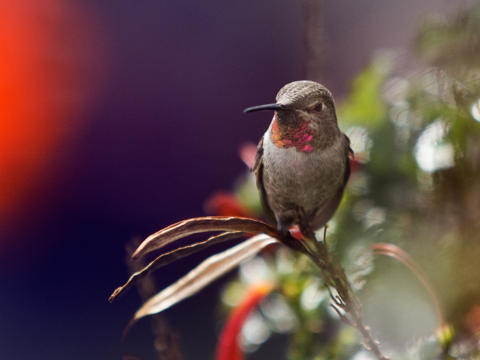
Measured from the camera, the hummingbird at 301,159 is 25 cm away.
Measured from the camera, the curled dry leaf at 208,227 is 21 cm away.
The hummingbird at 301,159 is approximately 4 cm in width.
